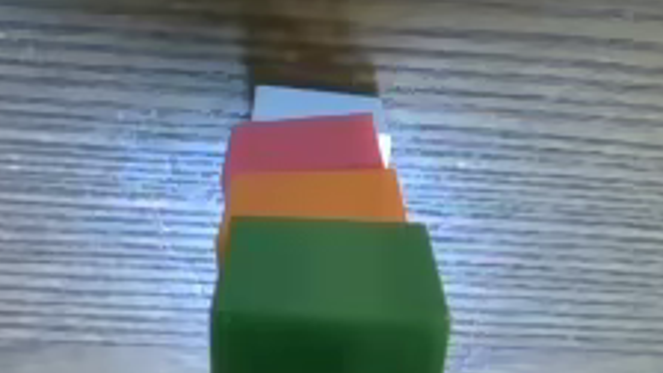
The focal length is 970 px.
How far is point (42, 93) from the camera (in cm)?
19.8
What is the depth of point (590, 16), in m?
0.198
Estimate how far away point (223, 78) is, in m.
0.198
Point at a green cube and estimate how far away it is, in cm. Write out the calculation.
Position in the image: (327, 306)
Opposite edges: (211, 338), (445, 338)
Apparent span = 445 - 211 = 234 px
Real span ≈ 2.5 cm
Distance from the camera = focal length * real span / apparent span = 970 * 2.5 / 234 = 10.4 cm
